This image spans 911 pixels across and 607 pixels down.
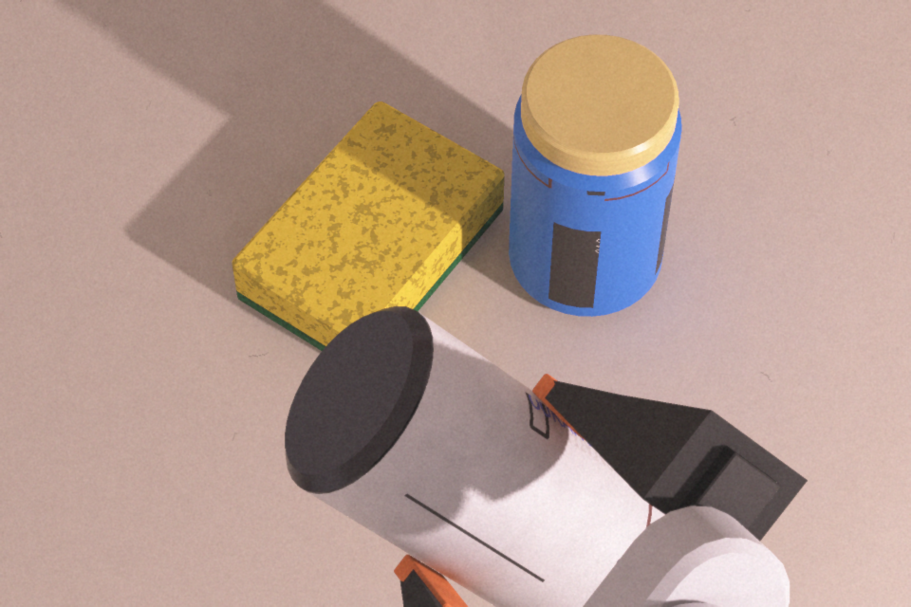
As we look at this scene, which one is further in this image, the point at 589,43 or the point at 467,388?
the point at 589,43

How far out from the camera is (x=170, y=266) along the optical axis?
96.8 centimetres

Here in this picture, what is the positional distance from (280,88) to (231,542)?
237 mm

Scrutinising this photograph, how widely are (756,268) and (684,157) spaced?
6.8 centimetres

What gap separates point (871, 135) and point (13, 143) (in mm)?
401

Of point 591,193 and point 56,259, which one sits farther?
point 56,259

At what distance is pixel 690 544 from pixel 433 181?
400mm

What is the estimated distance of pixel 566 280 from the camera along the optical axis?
925mm

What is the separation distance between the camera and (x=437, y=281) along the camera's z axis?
0.96 m

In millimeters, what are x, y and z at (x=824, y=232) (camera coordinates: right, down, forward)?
(167, -32, 978)

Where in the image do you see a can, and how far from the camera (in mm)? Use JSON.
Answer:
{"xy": [458, 465], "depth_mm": 657}

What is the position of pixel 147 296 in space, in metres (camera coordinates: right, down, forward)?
(-0.137, -0.003, 0.960)

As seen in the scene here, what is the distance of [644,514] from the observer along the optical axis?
702 mm

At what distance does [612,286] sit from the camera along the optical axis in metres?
0.93

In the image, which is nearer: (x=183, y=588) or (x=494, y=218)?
(x=183, y=588)

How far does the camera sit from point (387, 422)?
2.118 ft

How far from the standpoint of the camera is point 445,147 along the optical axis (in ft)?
3.17

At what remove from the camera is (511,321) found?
953mm
